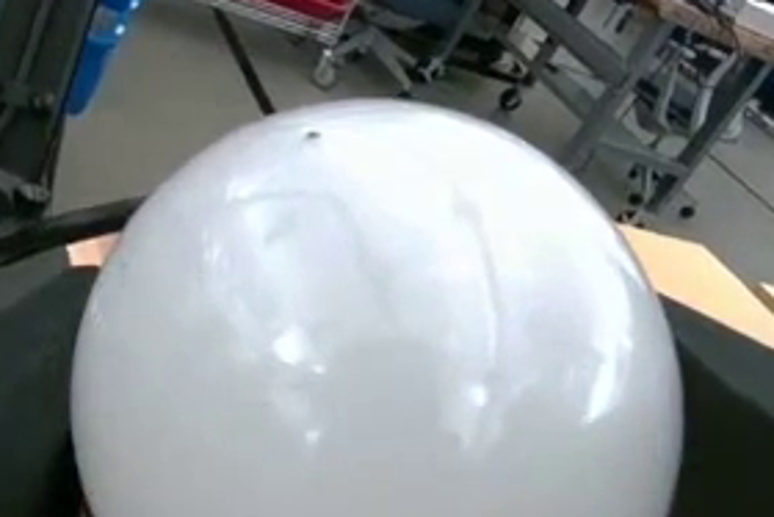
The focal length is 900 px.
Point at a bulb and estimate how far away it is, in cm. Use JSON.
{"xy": [369, 482], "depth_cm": 7.0}
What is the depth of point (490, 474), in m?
0.070
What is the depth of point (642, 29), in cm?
333.8
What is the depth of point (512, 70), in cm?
412.4
